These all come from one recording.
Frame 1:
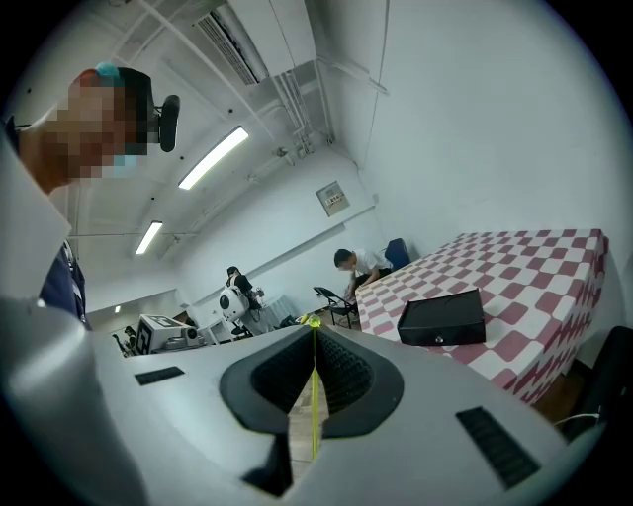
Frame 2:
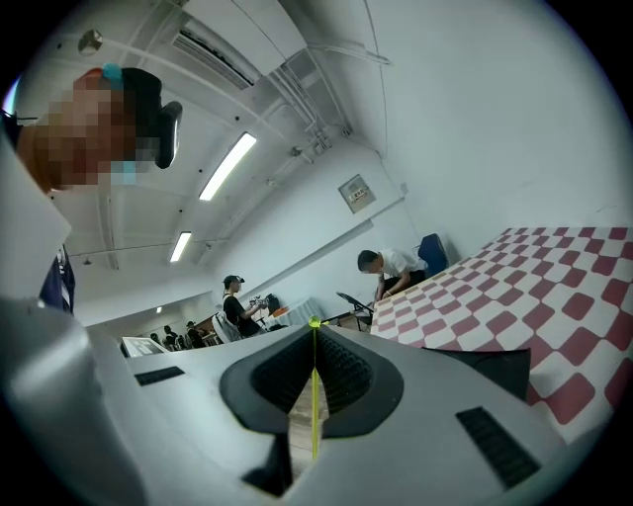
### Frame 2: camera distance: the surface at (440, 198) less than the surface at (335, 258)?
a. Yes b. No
a

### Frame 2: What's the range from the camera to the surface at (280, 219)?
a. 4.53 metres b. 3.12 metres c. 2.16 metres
b

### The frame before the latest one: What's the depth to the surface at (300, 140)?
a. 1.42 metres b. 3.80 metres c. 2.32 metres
c

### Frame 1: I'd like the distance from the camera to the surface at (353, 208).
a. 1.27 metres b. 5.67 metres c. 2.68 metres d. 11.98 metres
c

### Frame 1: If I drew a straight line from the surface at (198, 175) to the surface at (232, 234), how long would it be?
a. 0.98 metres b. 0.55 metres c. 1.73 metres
c

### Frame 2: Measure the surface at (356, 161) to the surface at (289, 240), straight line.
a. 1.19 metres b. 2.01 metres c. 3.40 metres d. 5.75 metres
b

